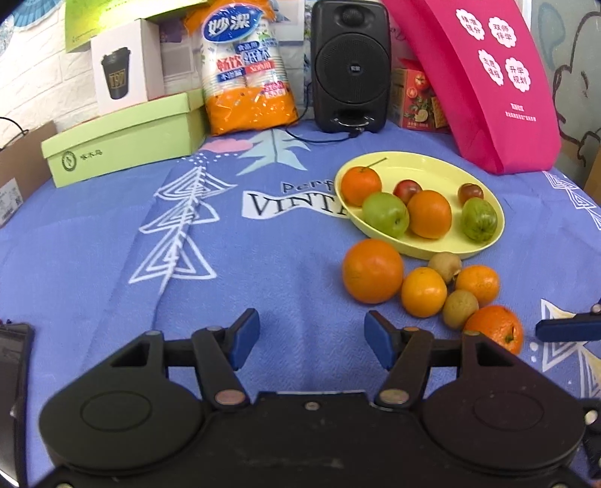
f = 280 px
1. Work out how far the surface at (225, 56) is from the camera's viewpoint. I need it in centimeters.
36.6
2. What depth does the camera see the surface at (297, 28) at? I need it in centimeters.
41.5
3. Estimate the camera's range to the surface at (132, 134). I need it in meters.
0.341
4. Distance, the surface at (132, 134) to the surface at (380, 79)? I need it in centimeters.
39.9
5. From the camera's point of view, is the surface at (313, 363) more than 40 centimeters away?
Nope
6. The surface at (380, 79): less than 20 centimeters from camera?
Nope
